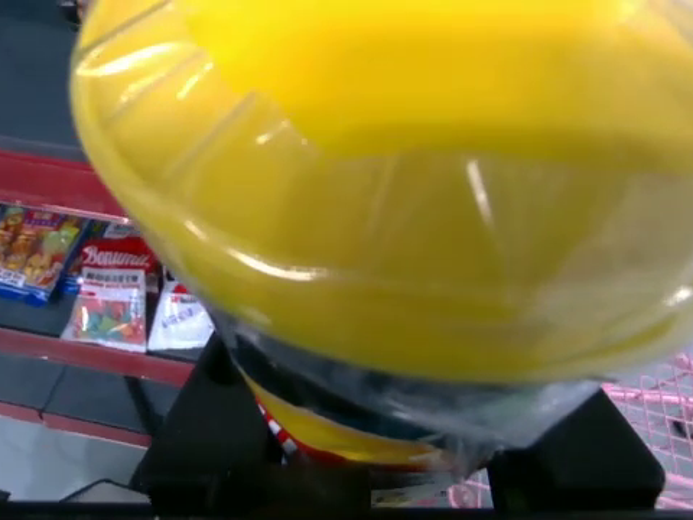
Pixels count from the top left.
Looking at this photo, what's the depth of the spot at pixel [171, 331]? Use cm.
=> ~69 cm.
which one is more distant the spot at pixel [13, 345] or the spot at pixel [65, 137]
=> The spot at pixel [13, 345].
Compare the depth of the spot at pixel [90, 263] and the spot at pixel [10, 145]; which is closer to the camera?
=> The spot at pixel [10, 145].
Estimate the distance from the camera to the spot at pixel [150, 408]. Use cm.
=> ~104 cm.
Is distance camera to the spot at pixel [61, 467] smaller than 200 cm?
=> Yes.
